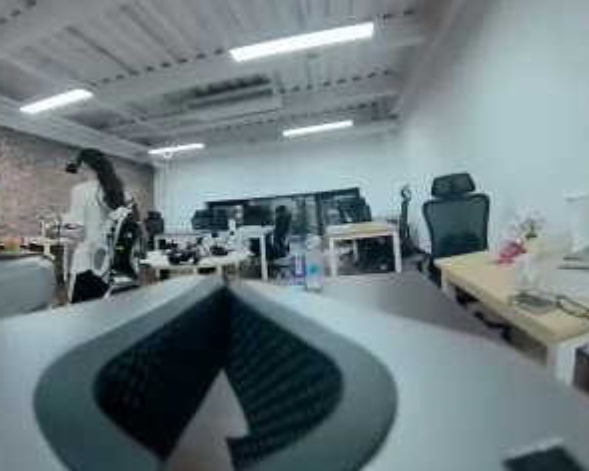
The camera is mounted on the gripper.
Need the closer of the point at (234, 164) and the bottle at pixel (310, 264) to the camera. The bottle at pixel (310, 264)
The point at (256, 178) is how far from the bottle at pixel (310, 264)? 4.09 metres
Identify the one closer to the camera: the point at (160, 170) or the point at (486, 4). The point at (486, 4)
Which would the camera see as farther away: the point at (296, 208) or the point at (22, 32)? The point at (296, 208)
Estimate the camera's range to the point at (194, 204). 5.30 metres
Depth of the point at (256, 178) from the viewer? 5.24 metres
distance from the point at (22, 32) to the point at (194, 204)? 3.98 metres
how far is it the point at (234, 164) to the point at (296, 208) 1.37 metres
